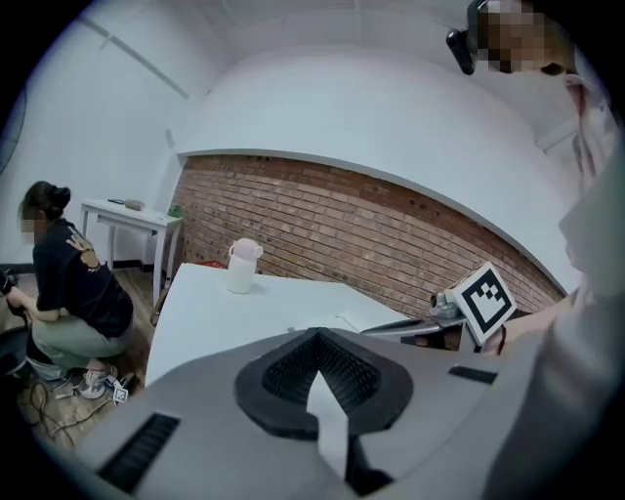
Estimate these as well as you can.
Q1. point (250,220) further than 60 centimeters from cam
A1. yes

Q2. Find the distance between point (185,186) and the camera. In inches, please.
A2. about 49.3 inches

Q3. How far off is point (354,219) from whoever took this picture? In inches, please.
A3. about 34.7 inches

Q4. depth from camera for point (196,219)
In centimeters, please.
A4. about 117.4 centimeters

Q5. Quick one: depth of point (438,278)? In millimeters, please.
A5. about 761 millimeters

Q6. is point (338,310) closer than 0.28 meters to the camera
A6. no

